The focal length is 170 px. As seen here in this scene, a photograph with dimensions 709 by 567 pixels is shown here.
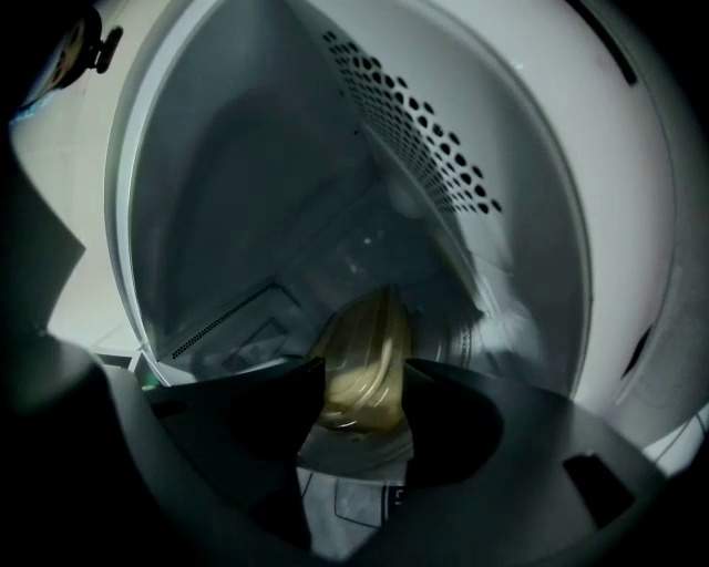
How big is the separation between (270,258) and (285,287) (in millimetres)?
110

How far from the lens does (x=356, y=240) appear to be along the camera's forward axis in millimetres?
283

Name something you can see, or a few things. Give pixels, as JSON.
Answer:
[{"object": "container", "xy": [371, 332]}, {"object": "cavity walls", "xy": [427, 129]}]

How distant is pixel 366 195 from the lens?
0.25 meters

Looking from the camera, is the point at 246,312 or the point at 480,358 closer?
the point at 480,358

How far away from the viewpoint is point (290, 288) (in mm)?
349

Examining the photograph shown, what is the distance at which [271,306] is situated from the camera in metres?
0.32

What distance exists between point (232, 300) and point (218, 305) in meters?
0.03

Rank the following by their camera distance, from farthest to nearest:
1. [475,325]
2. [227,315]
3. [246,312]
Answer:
[246,312], [227,315], [475,325]

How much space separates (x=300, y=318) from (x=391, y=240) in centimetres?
24.6

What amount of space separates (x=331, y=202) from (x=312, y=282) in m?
0.18

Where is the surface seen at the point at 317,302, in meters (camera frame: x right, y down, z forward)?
(-0.087, 0.050, 0.358)

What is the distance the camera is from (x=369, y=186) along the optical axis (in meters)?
0.23

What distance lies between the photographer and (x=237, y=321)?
0.23 metres

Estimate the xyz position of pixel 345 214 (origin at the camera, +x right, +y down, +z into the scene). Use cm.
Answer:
(-2.0, -10.9, 26.6)

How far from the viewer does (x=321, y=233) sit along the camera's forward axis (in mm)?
286

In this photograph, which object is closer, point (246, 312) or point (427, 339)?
point (427, 339)

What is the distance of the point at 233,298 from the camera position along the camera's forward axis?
22.3 cm
